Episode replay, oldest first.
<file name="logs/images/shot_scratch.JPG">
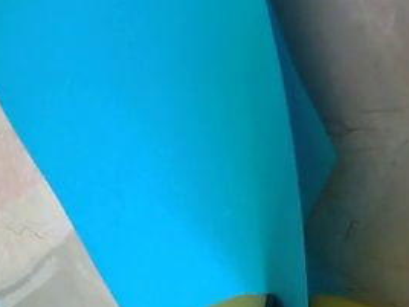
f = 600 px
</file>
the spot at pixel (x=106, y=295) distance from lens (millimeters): 183
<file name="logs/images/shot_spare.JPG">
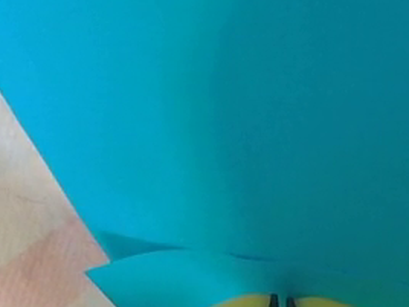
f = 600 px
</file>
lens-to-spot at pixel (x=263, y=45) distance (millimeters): 68
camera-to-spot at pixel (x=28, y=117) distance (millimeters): 130
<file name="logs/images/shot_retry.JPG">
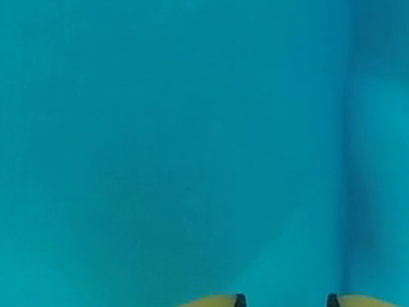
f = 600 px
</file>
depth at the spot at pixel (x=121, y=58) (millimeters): 98
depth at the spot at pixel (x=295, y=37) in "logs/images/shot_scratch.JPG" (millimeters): 71
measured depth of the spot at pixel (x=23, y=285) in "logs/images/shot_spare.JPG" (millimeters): 211
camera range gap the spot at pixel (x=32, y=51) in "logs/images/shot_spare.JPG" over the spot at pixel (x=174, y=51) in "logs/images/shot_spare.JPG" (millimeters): 31
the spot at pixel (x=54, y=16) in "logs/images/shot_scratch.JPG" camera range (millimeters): 108
